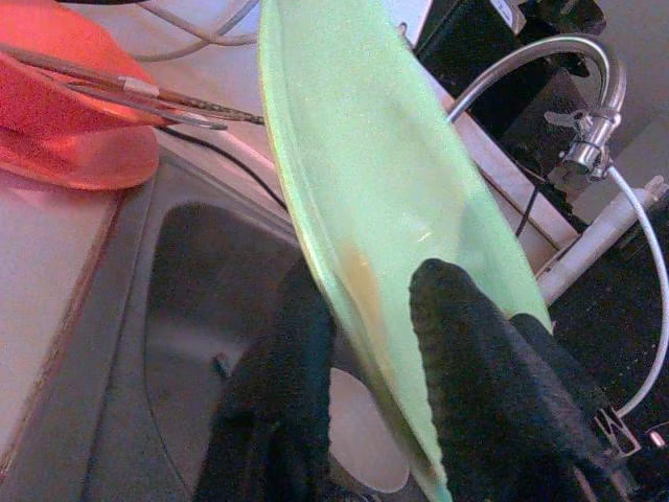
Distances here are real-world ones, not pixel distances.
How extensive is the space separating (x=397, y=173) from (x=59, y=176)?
193 millimetres

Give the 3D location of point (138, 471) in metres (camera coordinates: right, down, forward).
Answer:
(-0.073, 0.079, 0.155)

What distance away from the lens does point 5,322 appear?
0.166 metres

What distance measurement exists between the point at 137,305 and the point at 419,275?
7.26 inches

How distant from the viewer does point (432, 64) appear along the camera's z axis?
60.1cm

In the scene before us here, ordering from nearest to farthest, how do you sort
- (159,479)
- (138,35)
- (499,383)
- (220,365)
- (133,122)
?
1. (499,383)
2. (159,479)
3. (133,122)
4. (138,35)
5. (220,365)

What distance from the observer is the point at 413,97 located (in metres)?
0.221

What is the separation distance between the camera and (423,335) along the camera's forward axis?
8.4cm

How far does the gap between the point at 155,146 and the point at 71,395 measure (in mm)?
257

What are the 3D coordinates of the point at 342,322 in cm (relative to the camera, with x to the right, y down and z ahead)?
(0.1, 1.3, 8.2)

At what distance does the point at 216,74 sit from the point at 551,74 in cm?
47.3

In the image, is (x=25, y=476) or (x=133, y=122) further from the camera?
(x=133, y=122)

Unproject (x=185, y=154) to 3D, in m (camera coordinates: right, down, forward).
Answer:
(-0.159, -0.106, 0.439)

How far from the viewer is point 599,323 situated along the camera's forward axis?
550mm

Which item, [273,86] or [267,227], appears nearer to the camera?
[273,86]

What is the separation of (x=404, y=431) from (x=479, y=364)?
2.8 centimetres

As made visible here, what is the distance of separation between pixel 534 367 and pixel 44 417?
15.8 cm

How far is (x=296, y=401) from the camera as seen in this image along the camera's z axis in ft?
0.198

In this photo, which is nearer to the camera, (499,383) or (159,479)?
(499,383)

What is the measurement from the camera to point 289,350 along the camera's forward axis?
66mm

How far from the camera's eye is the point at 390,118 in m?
0.203

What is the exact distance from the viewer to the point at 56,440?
5.59 inches

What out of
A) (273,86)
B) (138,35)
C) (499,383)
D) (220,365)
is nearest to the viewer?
(499,383)
